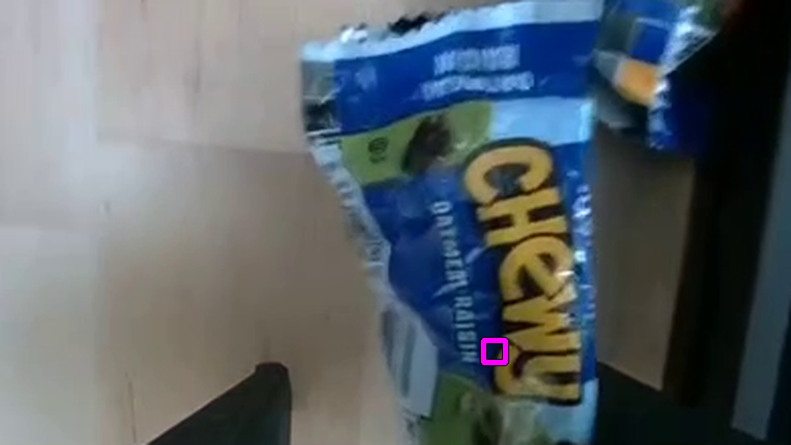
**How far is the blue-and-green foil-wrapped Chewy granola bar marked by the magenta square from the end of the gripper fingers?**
26mm

